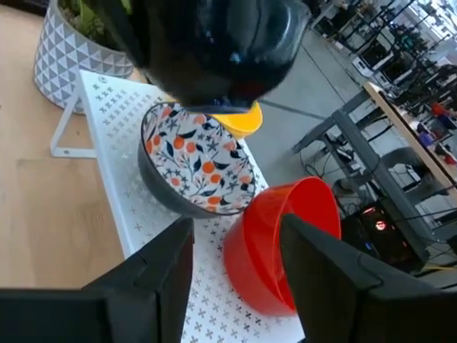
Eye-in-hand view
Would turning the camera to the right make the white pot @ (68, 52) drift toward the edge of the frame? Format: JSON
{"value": "yes"}
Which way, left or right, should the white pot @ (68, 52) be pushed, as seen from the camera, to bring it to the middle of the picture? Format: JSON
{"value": "right"}
